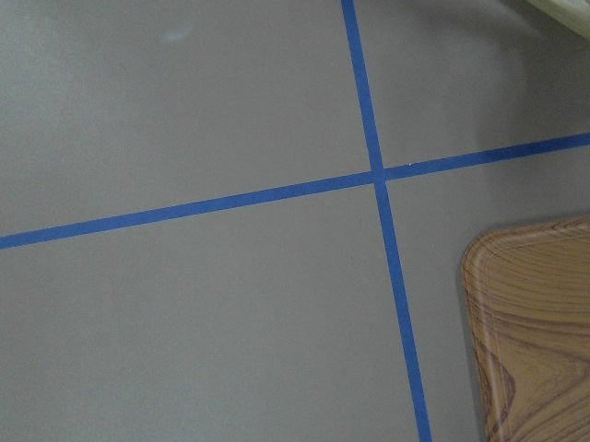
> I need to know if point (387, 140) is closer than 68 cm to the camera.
Yes
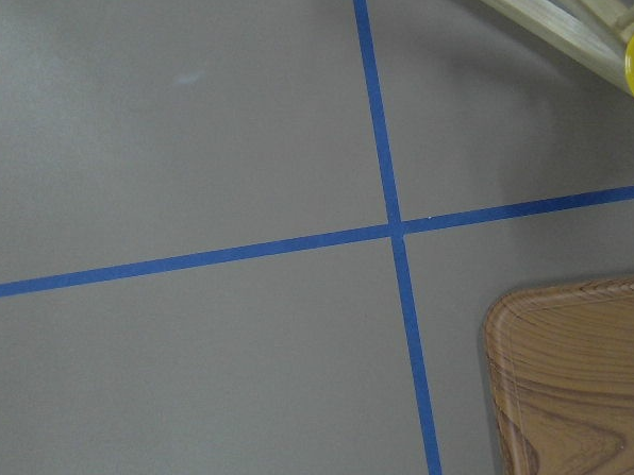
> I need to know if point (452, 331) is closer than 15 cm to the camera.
No
